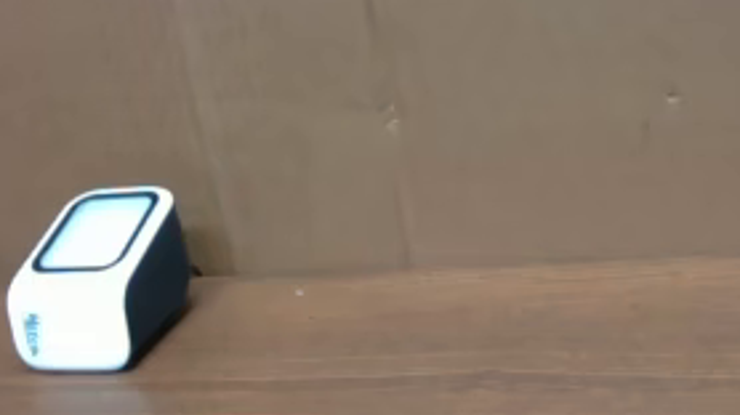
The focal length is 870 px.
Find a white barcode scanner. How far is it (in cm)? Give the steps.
Position in the image: (97, 296)
Endpoints: (14, 279), (187, 279)
Apparent size = 187 − 14 = 173 px
Real size ≈ 11.5 cm
Depth = focal length × real size ÷ apparent size = 870 × 11.5 ÷ 173 = 57.8 cm
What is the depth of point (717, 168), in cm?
58.8
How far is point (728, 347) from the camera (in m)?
0.50
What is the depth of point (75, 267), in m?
0.57
